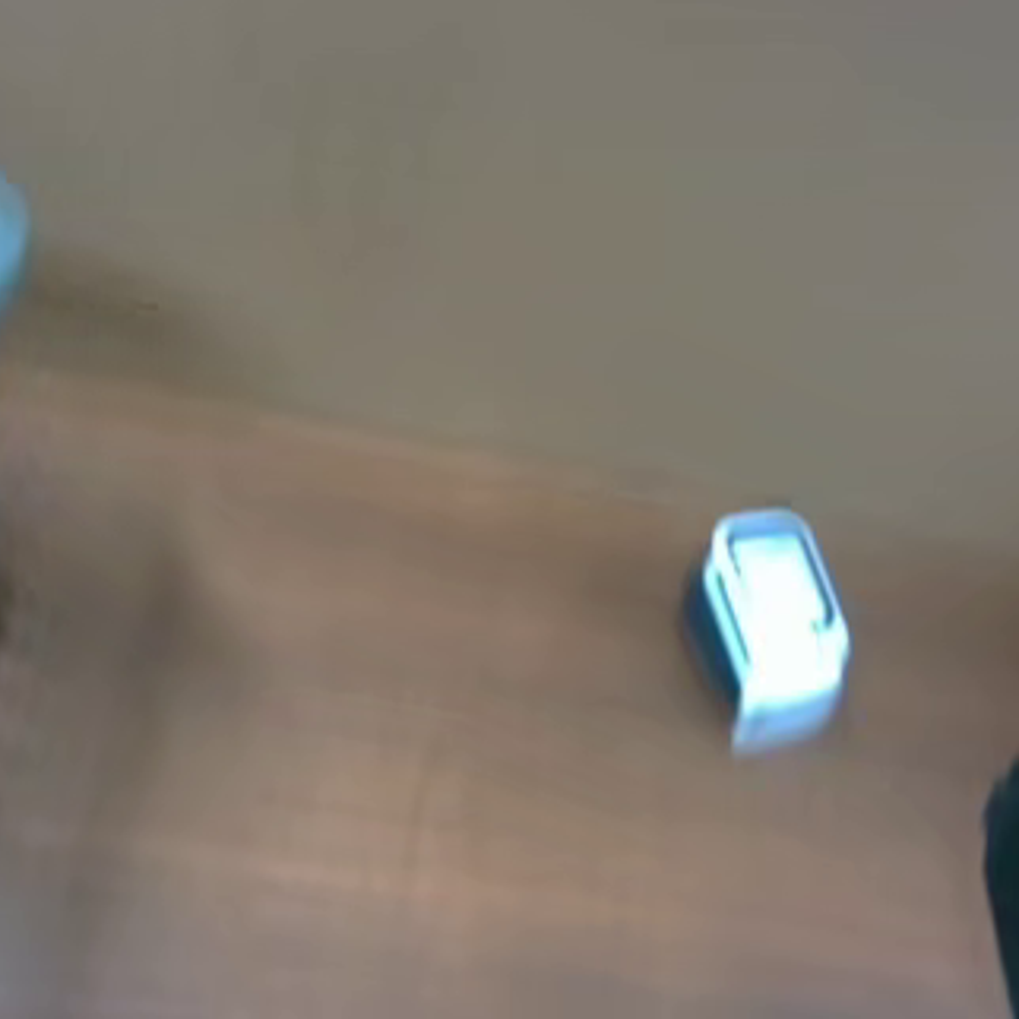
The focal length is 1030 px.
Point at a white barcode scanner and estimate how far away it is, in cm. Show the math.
Pixel: (767, 628)
Edge pixels: (726, 517), (807, 737)
Apparent span = √((807 − 726)² + (737 − 517)²) = 234 px
Real span ≈ 16.7 cm
Distance from the camera = focal length × real span / apparent span = 1030 × 16.7 / 234 = 73.5 cm
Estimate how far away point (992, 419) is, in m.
0.803
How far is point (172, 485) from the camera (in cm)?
77.9
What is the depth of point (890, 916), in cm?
65.2
